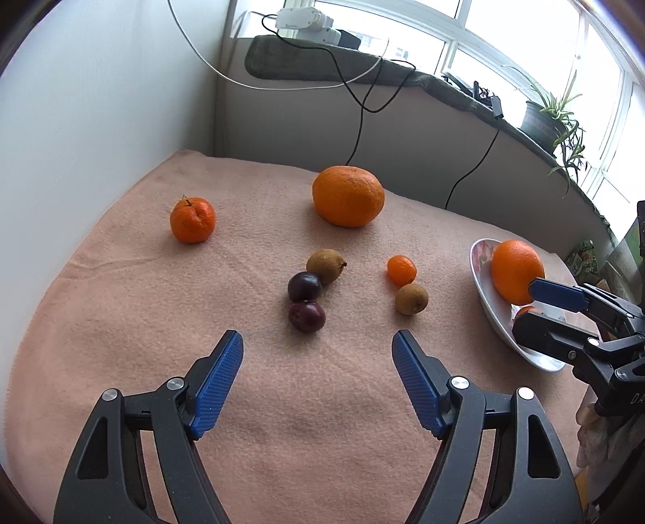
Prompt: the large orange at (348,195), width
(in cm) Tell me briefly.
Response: roughly 7.0 cm

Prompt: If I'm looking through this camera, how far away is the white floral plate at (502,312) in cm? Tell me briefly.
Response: Roughly 20.9 cm from the viewpoint.

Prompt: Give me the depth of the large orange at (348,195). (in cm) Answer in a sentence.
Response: It's 21.8 cm away.

